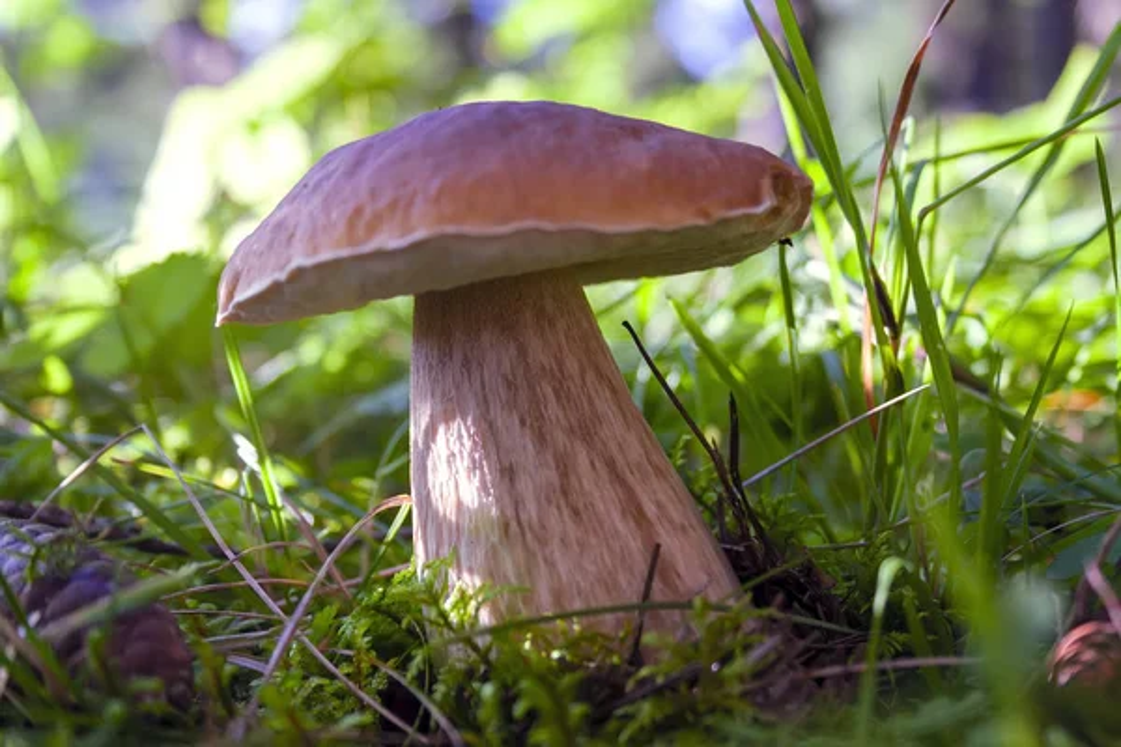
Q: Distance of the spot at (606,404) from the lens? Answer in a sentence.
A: The camera sees the spot at (606,404) at a depth of 24.9 cm.
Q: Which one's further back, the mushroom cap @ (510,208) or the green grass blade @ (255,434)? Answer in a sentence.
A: Between the green grass blade @ (255,434) and the mushroom cap @ (510,208), the one that lies farther from the camera is the green grass blade.
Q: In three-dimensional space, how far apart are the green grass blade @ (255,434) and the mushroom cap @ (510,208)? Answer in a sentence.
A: The mushroom cap @ (510,208) lies at a distance from the green grass blade @ (255,434) of about 10.6 cm.
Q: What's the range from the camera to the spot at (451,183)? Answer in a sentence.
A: The camera's distance to the spot at (451,183) comes out to 19.7 cm.
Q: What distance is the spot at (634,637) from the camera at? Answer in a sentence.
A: The range from the camera to the spot at (634,637) is 21.8 cm.
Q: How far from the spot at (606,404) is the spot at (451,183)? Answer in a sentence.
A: The vector from the spot at (451,183) to the spot at (606,404) has a length of 7.2 cm.
